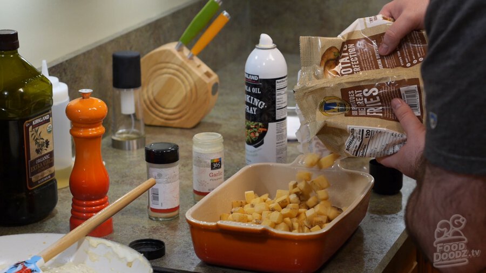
Q: the orange pepper grinder at column 88, row 162 vs the wooden knife block at column 176, row 88, which is further away
A: Probably the wooden knife block.
Q: What's the 3D distance the pile of diced potatoes at column 289, row 204 to the wooden knife block at column 176, row 88, in feet?
A: Just about 1.8ft.
Q: How much distance separates the camera from the spice jar at column 164, row 179, in feet?
A: The depth is 4.9ft.
